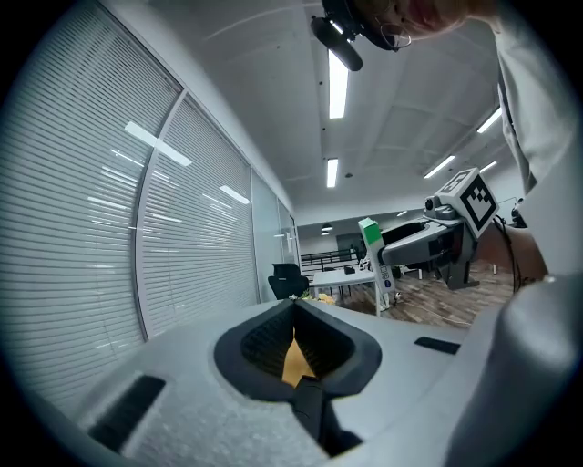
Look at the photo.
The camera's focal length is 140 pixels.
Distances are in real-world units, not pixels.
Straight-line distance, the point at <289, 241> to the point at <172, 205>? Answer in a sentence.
distance from the point at <289, 241> to the point at <172, 205> is roughly 2.74 m

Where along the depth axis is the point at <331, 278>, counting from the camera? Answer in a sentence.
The distance between the lens and the point at <331, 278> is 2.22 m.

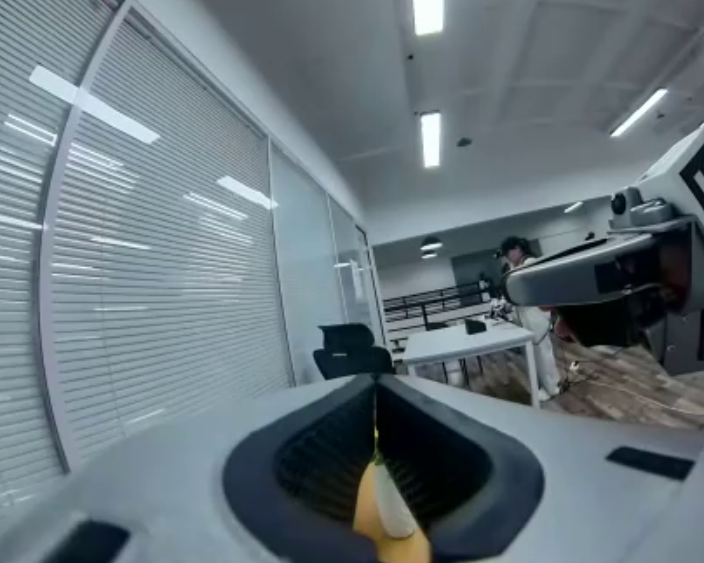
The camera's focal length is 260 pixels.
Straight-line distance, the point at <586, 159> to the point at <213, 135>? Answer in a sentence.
distance from the point at <586, 159> to the point at <213, 135> is roughly 5.98 m

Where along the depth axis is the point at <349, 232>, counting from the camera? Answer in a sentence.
The distance between the lens and the point at <349, 232> is 3.26 m.

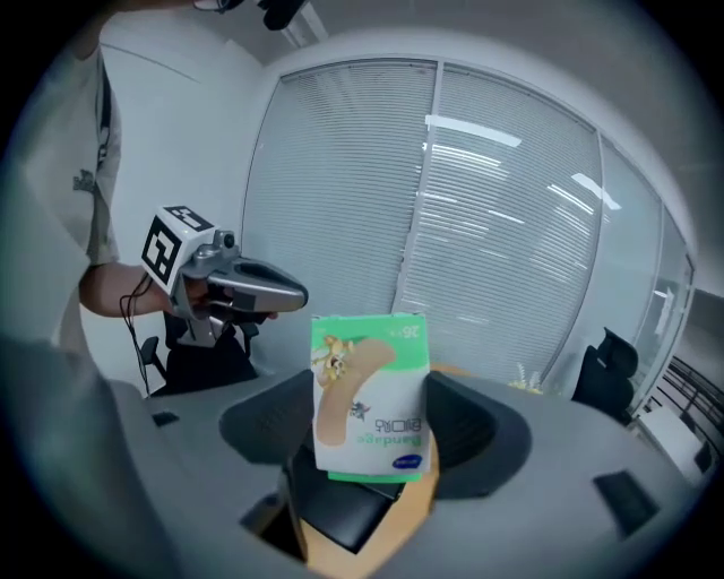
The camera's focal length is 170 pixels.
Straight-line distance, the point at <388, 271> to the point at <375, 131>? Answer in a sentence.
distance from the point at <388, 271> to the point at <375, 131> is roughly 0.73 m

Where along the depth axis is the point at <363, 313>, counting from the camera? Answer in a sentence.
The distance between the lens and the point at <363, 313> is 0.92 m.

